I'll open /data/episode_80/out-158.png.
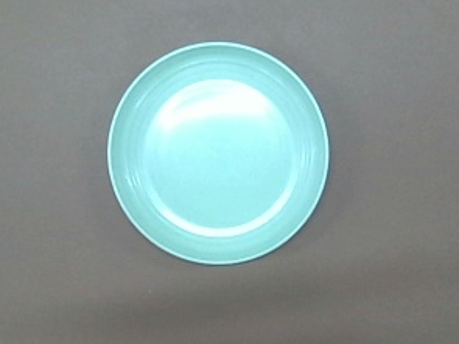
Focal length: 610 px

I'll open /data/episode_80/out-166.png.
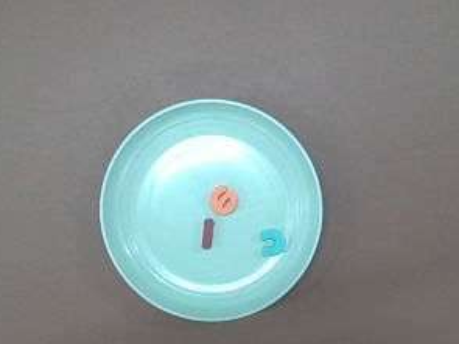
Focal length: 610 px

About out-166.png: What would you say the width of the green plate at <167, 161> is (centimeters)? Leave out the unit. 19.7
